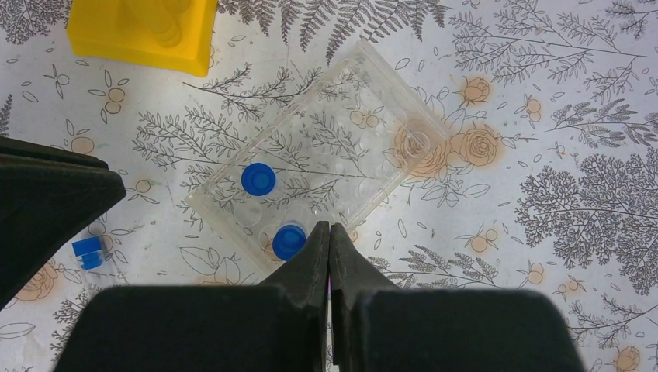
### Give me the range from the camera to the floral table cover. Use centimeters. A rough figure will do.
23 centimeters

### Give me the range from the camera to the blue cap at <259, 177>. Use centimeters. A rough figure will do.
13 centimeters

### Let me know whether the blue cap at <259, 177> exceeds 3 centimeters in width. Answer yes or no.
No

